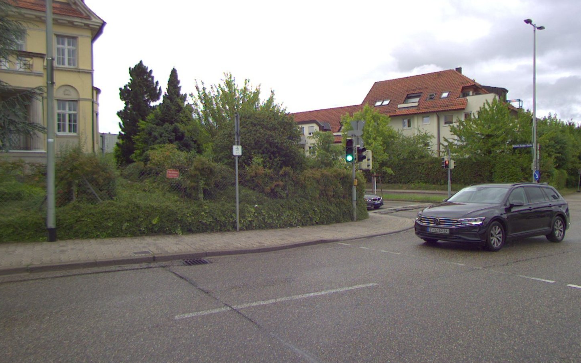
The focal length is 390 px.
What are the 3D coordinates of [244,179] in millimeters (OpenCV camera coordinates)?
(-1610, -61, 13652)

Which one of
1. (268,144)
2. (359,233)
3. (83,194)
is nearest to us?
(83,194)

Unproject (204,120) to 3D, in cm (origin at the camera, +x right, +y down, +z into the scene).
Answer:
(-367, -250, 1650)

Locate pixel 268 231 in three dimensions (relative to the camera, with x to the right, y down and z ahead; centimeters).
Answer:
(-60, 127, 1047)

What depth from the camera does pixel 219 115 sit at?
53.0 ft

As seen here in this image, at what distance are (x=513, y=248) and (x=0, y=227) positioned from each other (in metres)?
10.7

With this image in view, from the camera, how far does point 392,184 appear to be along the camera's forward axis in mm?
43432

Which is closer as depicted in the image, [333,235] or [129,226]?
[129,226]

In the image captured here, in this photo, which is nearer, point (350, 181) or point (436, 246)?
point (436, 246)

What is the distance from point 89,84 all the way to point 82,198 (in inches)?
541

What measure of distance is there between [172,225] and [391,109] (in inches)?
1766

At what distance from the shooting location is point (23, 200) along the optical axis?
9130 millimetres

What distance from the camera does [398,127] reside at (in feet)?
165

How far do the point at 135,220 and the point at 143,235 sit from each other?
425 millimetres

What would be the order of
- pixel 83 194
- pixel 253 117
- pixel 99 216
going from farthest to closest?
pixel 253 117 → pixel 83 194 → pixel 99 216

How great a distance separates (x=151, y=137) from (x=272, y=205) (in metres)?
10.0

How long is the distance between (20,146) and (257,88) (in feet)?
40.6

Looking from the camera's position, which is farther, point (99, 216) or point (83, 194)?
point (83, 194)

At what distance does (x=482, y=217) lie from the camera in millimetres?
8966

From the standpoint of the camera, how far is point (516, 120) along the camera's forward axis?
124 feet

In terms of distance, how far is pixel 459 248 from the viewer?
8.65m

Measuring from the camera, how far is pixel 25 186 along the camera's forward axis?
9819mm

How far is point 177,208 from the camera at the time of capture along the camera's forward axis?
9655 millimetres
